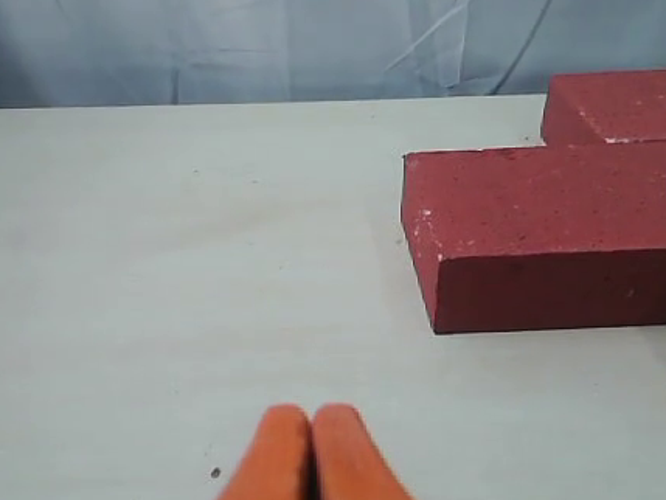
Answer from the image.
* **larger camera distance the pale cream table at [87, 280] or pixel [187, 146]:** Pixel [187, 146].
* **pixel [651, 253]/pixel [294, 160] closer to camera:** Pixel [651, 253].
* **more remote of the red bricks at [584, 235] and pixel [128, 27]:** Pixel [128, 27].
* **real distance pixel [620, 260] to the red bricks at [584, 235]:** 0.021 m.
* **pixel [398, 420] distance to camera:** 0.354 m.
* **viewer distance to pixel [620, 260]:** 0.388 m.
